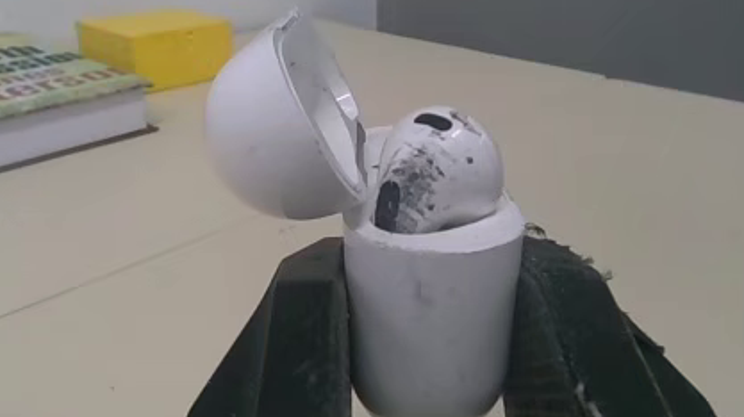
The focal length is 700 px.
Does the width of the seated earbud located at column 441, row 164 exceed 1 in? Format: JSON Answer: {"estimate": false}
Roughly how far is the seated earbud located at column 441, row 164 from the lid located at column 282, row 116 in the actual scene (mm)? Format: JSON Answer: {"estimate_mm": 17}
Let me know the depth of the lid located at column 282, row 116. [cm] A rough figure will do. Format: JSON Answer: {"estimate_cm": 7}
